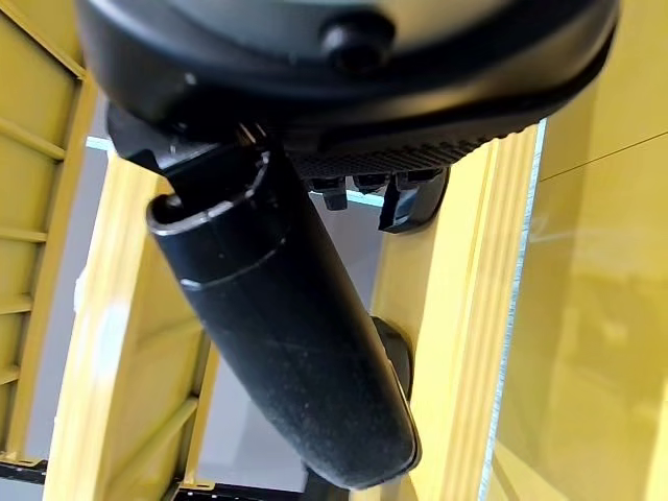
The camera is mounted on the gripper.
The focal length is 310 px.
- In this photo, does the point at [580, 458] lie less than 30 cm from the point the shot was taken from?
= No.
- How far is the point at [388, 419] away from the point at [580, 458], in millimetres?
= 713
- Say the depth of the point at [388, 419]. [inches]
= 3.4
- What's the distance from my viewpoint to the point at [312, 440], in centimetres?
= 8.2
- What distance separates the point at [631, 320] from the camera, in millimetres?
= 517
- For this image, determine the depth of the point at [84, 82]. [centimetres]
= 64.1
